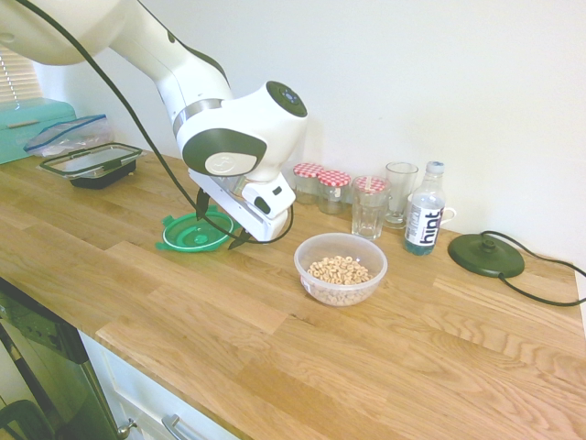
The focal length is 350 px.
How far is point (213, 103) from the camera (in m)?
0.45
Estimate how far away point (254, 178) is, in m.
0.54
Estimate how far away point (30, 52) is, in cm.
27.2
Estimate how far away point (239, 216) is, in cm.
62.5
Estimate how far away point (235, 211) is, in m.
0.62
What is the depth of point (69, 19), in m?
0.26
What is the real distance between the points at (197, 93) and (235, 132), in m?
0.07
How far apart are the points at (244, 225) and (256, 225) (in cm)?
3.2
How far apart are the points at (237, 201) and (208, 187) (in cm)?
6.5
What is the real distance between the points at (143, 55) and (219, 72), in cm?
10.6
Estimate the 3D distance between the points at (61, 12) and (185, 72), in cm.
22.1
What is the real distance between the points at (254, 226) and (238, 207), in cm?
4.3
